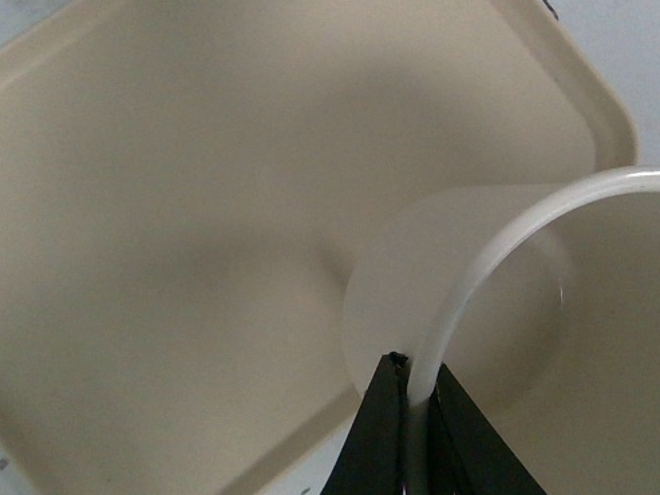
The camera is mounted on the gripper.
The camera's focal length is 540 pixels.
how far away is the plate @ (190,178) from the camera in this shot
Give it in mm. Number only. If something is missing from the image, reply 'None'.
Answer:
234
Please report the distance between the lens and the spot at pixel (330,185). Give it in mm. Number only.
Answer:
235
